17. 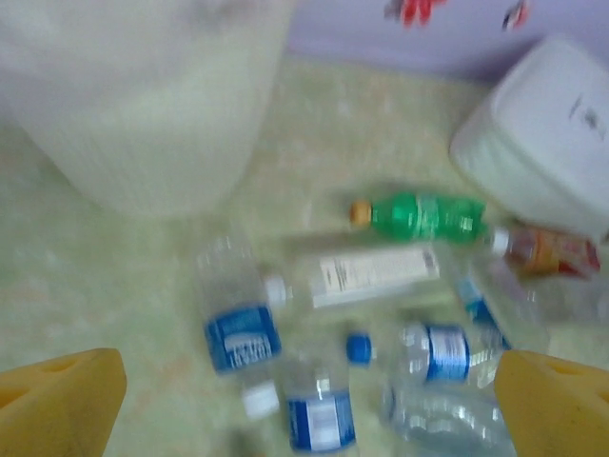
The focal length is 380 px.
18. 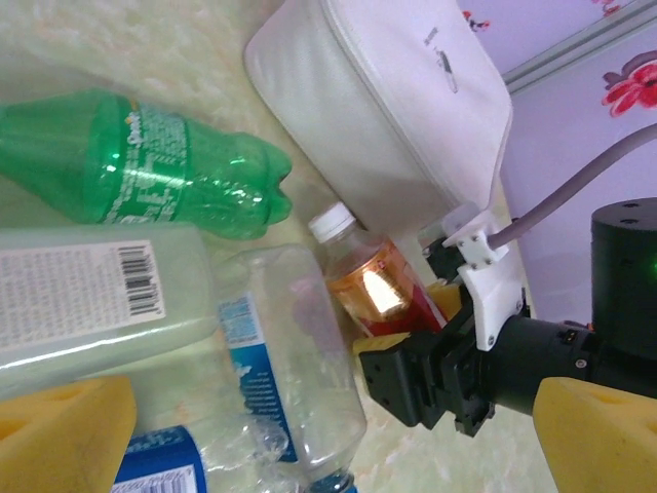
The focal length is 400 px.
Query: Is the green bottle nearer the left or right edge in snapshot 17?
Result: right
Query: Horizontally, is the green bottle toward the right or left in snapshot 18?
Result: left
